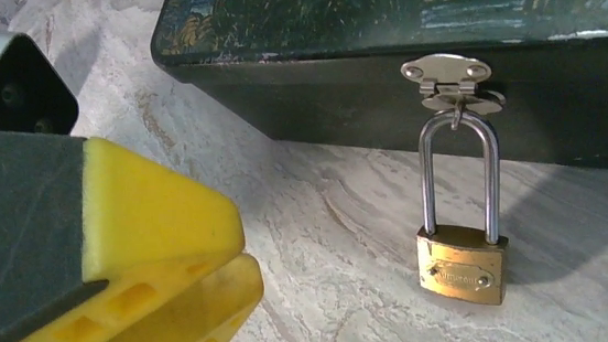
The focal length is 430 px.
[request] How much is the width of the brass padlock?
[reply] roughly 0.024 meters
